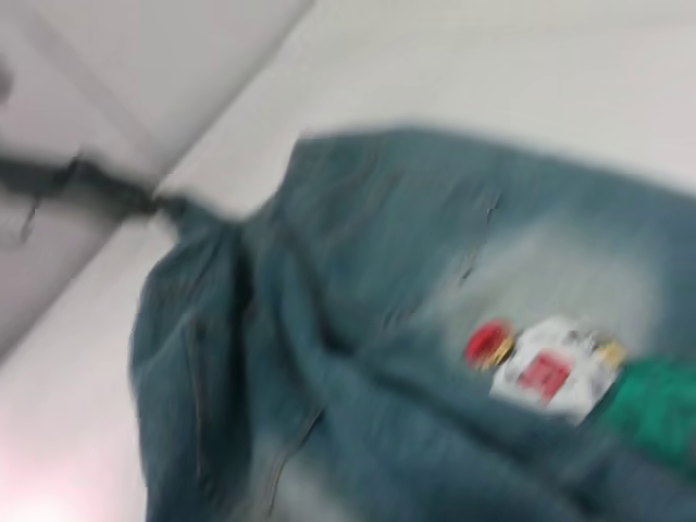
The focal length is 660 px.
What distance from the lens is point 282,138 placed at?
2.334 ft

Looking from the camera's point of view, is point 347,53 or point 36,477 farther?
point 347,53

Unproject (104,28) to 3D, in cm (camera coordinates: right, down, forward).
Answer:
(-28.1, -26.4, 74.9)

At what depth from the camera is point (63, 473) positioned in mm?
533

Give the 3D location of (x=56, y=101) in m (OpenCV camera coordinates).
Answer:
(-0.331, -0.179, 0.737)

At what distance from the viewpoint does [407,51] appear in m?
0.653

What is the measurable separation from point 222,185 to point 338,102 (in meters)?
0.160

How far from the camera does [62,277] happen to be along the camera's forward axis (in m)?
0.791

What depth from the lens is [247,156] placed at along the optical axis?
73.9cm

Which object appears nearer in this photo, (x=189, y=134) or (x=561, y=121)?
(x=561, y=121)

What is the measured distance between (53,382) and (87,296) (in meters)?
0.128

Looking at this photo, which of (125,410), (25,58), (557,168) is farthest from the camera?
(25,58)

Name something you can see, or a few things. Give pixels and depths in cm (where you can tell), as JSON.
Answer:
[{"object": "shorts", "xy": [359, 327]}, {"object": "white table", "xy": [544, 76], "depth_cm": 47.7}]

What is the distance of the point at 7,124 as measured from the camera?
28.06 inches

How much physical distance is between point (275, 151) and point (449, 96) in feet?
0.736

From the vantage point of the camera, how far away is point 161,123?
0.816 metres

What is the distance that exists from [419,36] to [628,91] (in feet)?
0.973

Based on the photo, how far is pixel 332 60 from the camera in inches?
30.33
